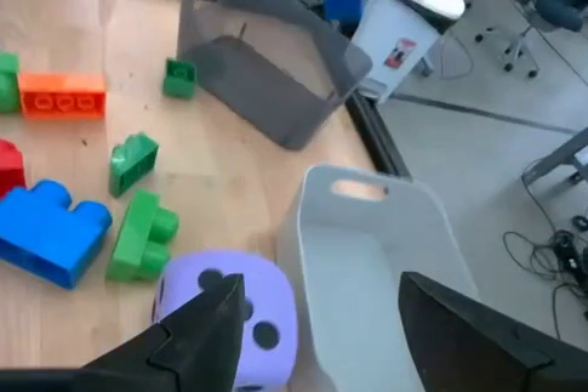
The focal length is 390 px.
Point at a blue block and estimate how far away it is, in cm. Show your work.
Location: (45, 238)
Edge pixels: (23, 269), (61, 185)
Span in pixels = √((61 − 23)² + (269 − 185)²) = 92 px
Actual span ≈ 6.2 cm
Depth = focal length × actual span / span in pixels = 390 × 6.2 / 92 = 26.3 cm
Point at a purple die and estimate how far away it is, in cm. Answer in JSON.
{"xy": [193, 271], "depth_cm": 23.2}
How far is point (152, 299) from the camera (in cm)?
29.1
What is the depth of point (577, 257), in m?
2.108
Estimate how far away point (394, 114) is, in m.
2.270
